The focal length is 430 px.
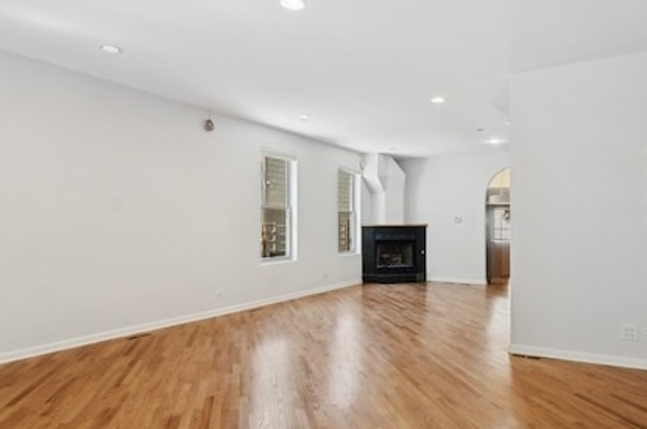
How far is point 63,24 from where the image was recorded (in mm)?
3634

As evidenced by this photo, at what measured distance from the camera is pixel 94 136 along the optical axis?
4855 millimetres

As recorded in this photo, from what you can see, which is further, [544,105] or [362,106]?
[362,106]

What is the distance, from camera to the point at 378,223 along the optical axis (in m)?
9.28

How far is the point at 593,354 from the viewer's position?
3465 mm

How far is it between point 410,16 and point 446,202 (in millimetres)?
6670

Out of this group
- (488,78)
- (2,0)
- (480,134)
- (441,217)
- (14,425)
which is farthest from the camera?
(441,217)

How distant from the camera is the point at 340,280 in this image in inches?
331

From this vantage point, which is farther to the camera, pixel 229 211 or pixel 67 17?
pixel 229 211

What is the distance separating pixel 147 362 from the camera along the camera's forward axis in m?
3.96

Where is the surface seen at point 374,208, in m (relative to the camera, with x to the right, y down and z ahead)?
(1.19, -0.13, 9.49)

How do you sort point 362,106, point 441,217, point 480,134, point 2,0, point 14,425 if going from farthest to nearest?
point 441,217 → point 480,134 → point 362,106 → point 2,0 → point 14,425

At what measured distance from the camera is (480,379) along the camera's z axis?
3168mm

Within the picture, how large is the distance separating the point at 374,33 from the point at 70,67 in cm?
308

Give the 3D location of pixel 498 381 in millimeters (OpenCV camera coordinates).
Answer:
(1368, 1303, 3121)

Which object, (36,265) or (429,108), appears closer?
(36,265)

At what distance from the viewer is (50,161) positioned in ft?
14.8

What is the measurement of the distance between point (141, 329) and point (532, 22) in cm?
497

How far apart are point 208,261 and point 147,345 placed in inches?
60.6

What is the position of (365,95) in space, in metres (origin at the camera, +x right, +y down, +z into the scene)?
(0.53, -1.39, 5.11)

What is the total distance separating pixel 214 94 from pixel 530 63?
136 inches

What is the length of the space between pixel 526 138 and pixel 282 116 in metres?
3.38

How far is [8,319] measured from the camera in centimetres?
417
